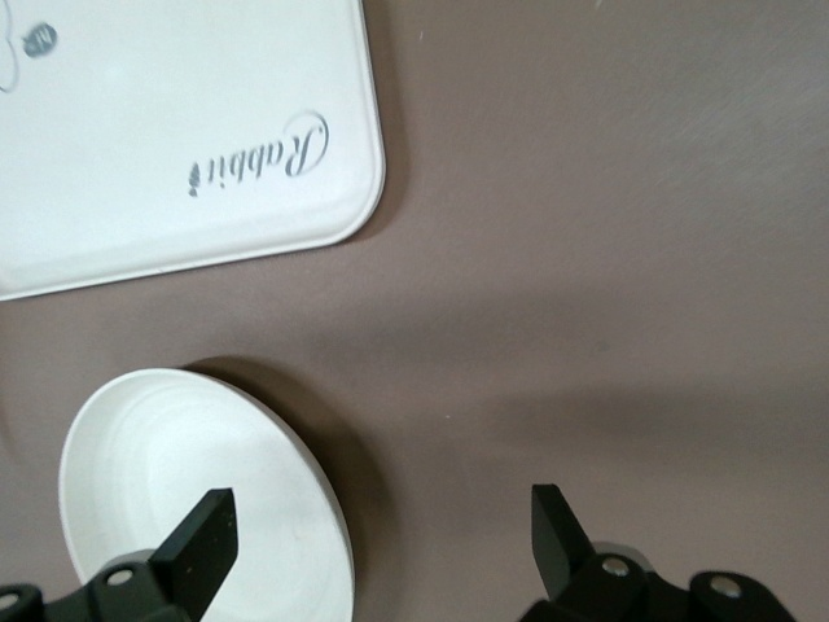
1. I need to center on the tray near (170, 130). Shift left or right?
left
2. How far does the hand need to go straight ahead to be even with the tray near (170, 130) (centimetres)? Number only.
10.6
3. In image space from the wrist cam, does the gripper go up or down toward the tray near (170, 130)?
up
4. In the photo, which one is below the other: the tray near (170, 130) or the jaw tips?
the jaw tips
